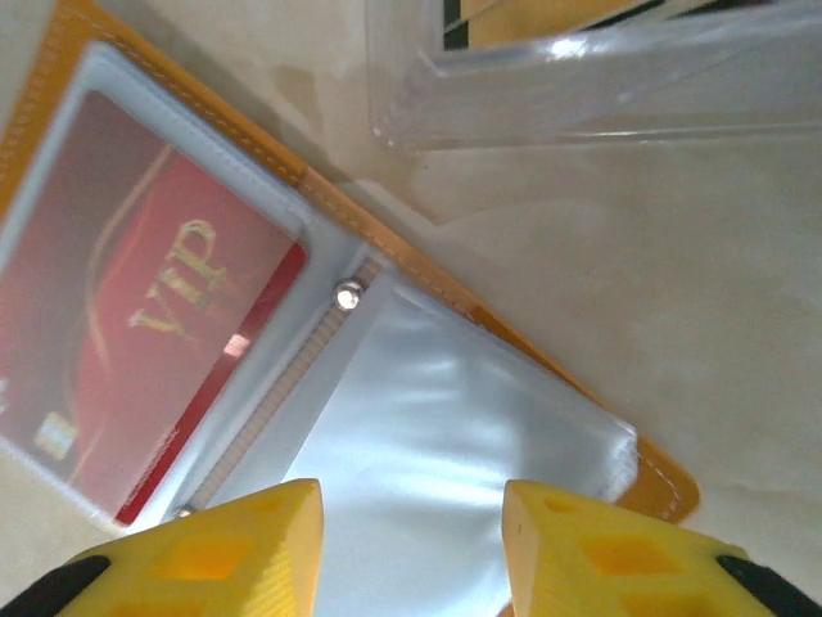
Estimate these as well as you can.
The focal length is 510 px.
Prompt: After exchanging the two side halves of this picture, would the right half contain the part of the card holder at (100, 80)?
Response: Yes.

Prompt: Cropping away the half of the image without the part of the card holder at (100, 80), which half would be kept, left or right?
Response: Left.

